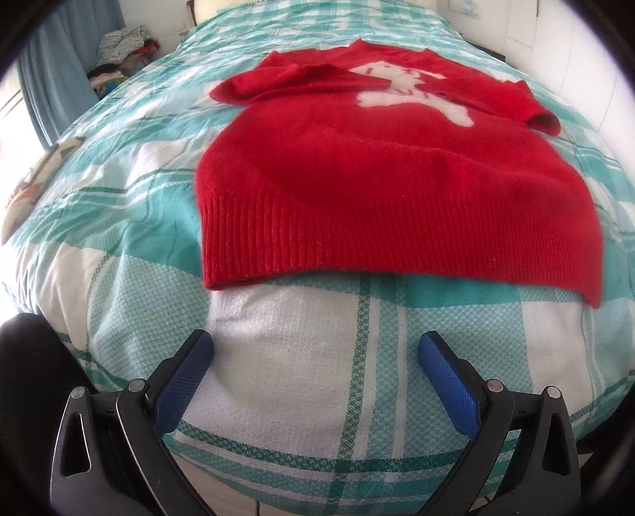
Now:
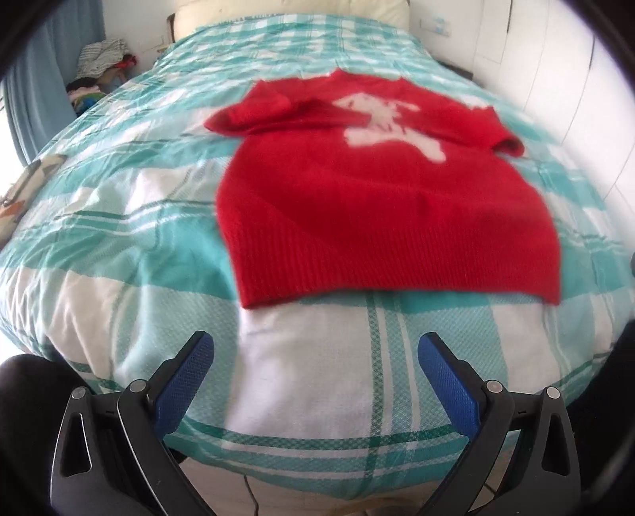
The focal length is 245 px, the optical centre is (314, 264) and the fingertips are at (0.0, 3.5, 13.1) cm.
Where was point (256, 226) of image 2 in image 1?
[231, 193]
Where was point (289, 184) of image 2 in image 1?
[285, 148]
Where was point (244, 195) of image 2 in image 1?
[227, 160]
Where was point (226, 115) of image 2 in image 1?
[232, 84]
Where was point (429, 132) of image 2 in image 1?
[455, 100]
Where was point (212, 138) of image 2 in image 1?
[219, 109]
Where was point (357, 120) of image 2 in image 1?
[373, 84]
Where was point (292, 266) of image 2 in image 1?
[265, 239]
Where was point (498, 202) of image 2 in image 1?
[533, 175]
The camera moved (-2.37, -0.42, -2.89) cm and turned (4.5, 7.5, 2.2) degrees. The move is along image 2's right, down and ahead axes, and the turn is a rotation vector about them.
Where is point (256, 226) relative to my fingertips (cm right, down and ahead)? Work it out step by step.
Match in image 1: (231, 193)
Lens distortion: small
Without the rotation = (231, 193) rotated by (-4.5, -7.5, -2.2) degrees = (193, 214)
Disparity in x = 193 − 256 = -63 px
Pixels from centre = 193 − 314 = -121 px
Depth = (focal length × move right − pixels from centre × move ahead) / disparity = (245 × (-2.37) − (-121) × (-2.89)) / (-63) = (-580.65 − 349.69) / (-63) = -930.34 / (-63) = 14.8 cm
Right of the camera = (x − centre x) × depth / focal length = (256 − 314) × 14.8 / 245 = -3.5 cm
Down from the camera = (y − centre y) × depth / focal length = (226 − 264) × 14.8 / 245 = -2.3 cm
Offset = (right, down, depth) − fingertips = (-3.5, -2.3, 14.8) − (0.0, 3.5, 13.1) = (-3.5, -5.8, 1.7) cm
Between the fingers? no
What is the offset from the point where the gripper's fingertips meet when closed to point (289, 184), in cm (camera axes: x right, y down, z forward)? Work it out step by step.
Match in image 1: (285, 148)
Lens distortion: small
Without the rotation = (285, 148) rotated by (-4.5, -7.5, -2.2) degrees = (249, 170)
Disparity in x = 249 − 289 = -40 px
Pixels from centre = 249 − 314 = -65 px
Depth = (focal length × move right − pixels from centre × move ahead) / disparity = (245 × (-2.37) − (-65) × (-2.89)) / (-40) = (-580.65 − 187.85) / (-40) = -768.5 / (-40) = 19.2 cm
Right of the camera ≈ -2.1 cm
Down from the camera ≈ -6.5 cm
Offset = (right, down, depth) − fingertips = (-2.1, -6.5, 19.2) − (0.0, 3.5, 13.1) = (-2.1, -10.0, 6.1) cm
Between the fingers? no
